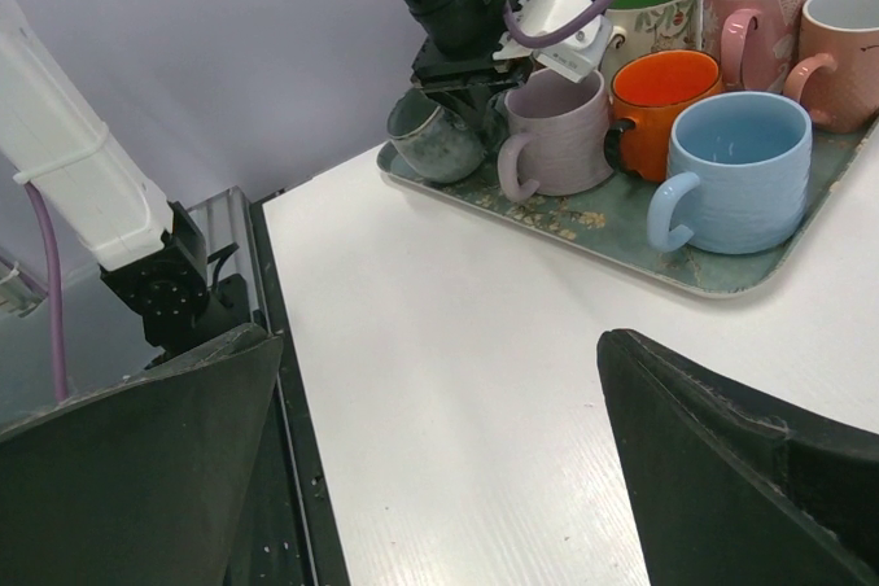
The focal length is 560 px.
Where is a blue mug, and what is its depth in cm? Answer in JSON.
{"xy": [730, 197], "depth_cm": 39.1}
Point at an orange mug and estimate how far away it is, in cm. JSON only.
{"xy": [673, 77], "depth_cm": 48.7}
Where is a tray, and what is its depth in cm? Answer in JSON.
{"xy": [593, 219], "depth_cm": 50.2}
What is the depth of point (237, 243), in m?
0.654
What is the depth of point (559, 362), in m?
0.418
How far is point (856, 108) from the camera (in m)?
0.453
